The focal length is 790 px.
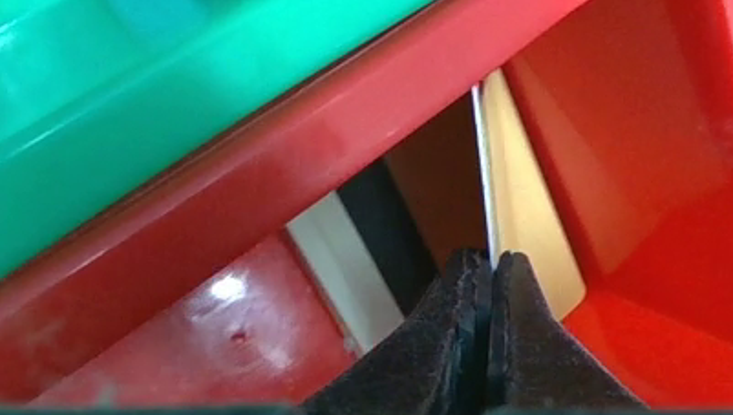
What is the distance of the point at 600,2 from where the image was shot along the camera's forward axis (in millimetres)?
138

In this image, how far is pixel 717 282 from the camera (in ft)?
0.53

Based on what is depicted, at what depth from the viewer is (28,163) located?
0.258 feet

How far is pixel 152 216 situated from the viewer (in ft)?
0.27

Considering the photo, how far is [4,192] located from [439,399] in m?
0.04

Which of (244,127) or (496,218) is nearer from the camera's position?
(244,127)

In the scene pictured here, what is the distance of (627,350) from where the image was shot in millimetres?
188

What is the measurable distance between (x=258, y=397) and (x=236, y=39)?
4.34 inches

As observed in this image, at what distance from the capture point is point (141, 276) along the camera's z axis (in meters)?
0.08

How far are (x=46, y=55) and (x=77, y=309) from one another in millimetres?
41

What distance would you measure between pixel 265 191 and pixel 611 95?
0.296ft

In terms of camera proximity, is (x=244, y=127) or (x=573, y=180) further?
(x=573, y=180)

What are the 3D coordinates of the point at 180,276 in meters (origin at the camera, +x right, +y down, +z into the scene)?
(-0.018, 0.007, 0.085)

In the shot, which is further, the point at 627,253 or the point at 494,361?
the point at 627,253

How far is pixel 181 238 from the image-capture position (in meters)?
0.09

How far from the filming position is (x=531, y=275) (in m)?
0.13

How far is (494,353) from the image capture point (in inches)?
3.72

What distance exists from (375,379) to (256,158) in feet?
0.09

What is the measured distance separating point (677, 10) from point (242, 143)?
7.8 centimetres

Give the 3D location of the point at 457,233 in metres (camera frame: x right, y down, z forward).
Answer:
(0.021, 0.006, 0.176)

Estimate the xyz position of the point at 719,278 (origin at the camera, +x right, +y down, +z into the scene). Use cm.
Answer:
(7.5, 1.6, 16.0)
